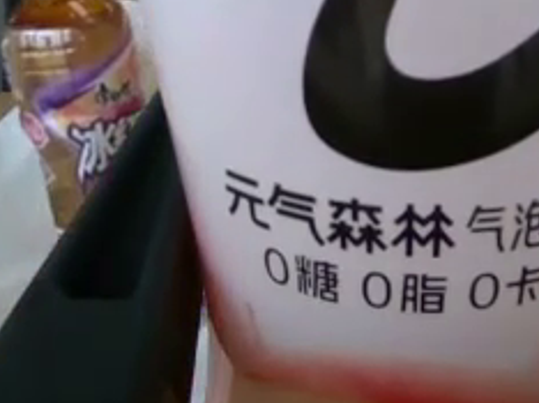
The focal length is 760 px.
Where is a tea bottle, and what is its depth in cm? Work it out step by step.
Pixel: (67, 65)
Endpoints: (12, 92), (137, 62)
Apparent span = √((137 − 12)² + (92 − 62)²) = 129 px
Physical span ≈ 6.1 cm
Distance = focal length × physical span / apparent span = 760 × 6.1 / 129 = 35.9 cm
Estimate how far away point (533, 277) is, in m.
0.079
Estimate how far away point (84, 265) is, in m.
0.084
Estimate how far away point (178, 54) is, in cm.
7.4
